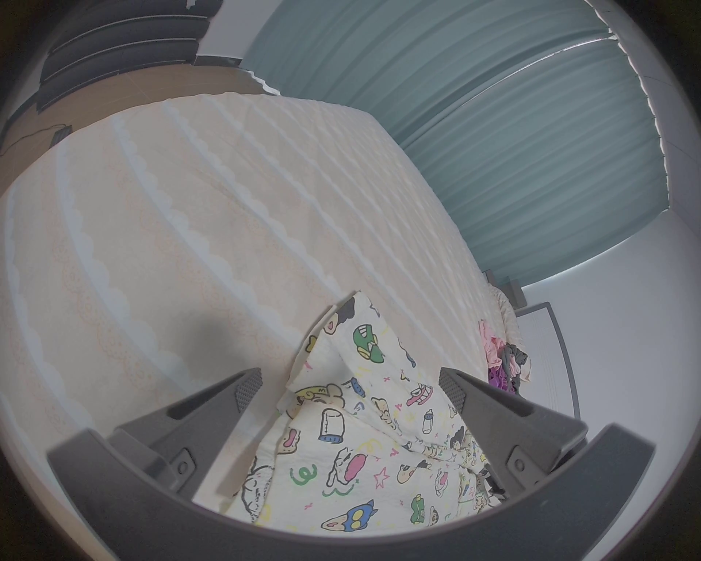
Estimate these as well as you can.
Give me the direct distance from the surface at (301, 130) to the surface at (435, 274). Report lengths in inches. 18 in
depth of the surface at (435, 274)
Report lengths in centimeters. 46 cm
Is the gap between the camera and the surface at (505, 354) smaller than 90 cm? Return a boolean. True
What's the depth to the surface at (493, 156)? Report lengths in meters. 0.97 m
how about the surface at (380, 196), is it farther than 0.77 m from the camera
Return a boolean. False
